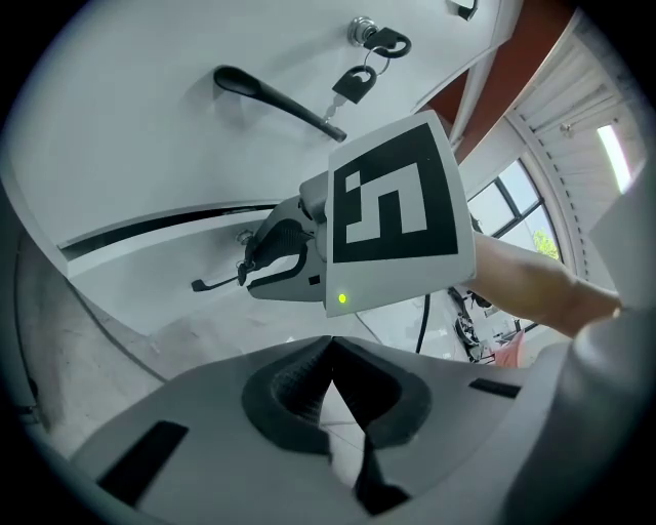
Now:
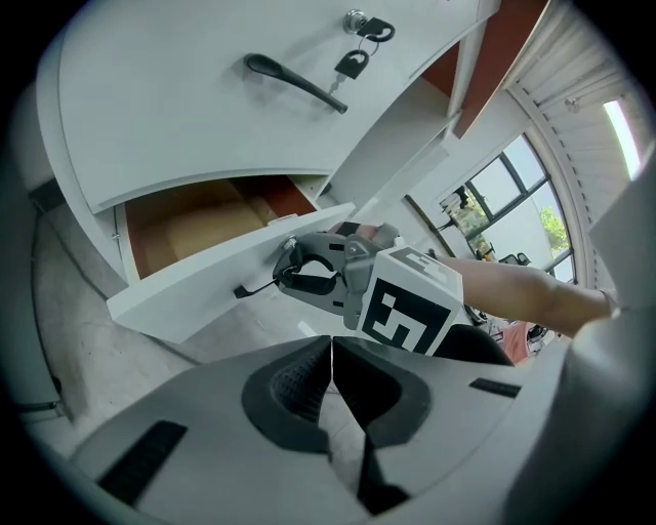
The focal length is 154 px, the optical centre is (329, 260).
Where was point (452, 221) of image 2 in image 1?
hidden
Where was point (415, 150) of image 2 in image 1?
hidden
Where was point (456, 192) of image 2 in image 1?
hidden
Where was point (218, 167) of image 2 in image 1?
[192, 202]
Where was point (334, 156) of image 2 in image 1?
hidden
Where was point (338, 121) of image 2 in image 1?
[337, 150]
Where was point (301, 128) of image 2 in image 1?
[293, 158]
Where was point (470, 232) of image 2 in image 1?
hidden
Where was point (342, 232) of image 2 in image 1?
moved
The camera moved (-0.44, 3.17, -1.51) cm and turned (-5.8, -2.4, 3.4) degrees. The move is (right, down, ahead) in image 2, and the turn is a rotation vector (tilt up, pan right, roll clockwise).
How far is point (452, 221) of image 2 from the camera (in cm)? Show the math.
In image 1: hidden, so can't triangulate
Estimated depth: about 225.7 cm
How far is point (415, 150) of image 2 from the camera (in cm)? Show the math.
In image 1: hidden, so can't triangulate
Estimated depth: about 53.0 cm
